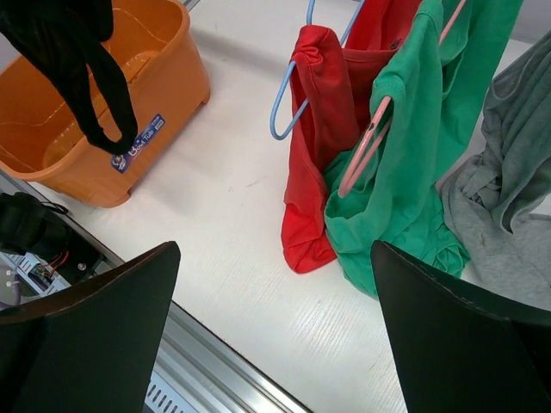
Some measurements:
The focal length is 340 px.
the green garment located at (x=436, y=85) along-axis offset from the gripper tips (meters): 0.121
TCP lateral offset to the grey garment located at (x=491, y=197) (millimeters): right 291
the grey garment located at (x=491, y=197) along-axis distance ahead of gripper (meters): 0.219
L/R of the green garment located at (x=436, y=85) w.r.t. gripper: right
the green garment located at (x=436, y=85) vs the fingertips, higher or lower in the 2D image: higher
